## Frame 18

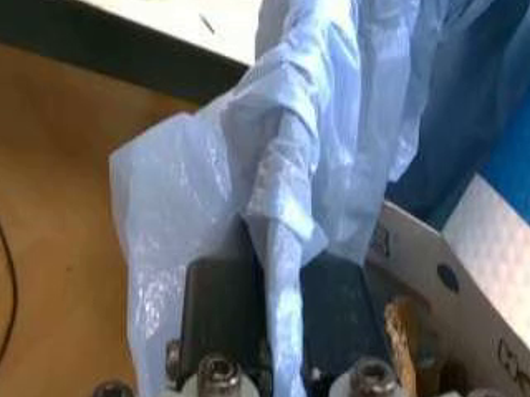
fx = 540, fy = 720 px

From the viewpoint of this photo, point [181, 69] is 281 millimeters away.
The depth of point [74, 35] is 261 millimeters.
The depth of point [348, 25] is 143 millimeters.
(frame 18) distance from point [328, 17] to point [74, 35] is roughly 166 millimeters
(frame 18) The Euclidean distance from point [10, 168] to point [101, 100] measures 271 millimeters.
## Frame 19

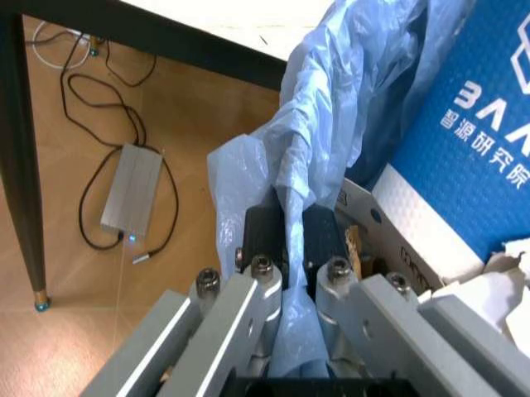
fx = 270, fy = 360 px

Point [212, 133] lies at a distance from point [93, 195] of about 492 millimeters.
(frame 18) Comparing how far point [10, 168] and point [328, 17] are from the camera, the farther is point [10, 168].
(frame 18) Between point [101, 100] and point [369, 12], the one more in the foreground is point [369, 12].
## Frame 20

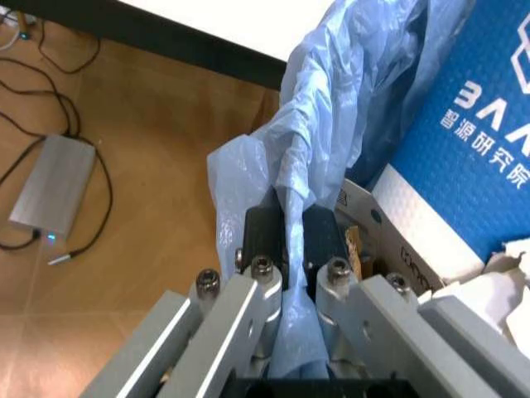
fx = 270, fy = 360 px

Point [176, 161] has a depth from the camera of 1046 millimeters.
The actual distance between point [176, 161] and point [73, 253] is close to 416 millimeters.
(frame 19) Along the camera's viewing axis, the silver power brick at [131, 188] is 877 millimeters out.
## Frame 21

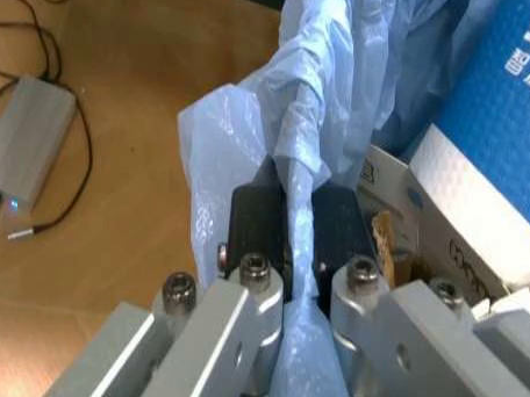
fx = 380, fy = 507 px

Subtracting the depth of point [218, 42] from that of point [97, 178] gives -318 millimeters.
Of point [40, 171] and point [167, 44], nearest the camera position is point [40, 171].
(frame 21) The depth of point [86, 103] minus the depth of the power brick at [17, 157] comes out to 153 millimeters.
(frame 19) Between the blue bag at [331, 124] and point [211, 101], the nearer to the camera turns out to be the blue bag at [331, 124].
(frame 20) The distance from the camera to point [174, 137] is 1086 millimeters.
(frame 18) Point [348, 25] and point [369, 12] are 11 millimeters apart.
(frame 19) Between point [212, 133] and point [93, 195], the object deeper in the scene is point [212, 133].
